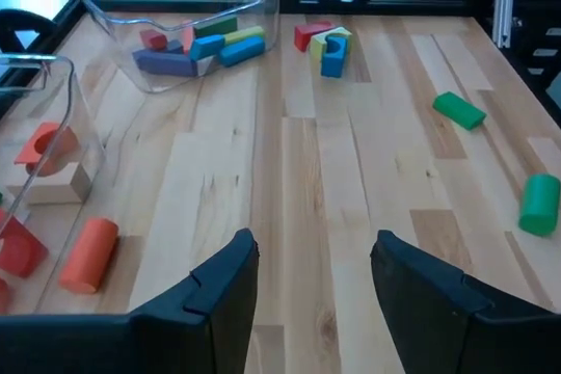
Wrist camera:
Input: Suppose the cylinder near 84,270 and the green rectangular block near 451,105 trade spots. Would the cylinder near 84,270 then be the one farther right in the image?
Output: yes
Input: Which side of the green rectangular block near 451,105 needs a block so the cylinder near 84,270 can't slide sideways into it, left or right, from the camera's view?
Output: left
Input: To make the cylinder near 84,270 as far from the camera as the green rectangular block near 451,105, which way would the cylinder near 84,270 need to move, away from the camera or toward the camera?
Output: away from the camera
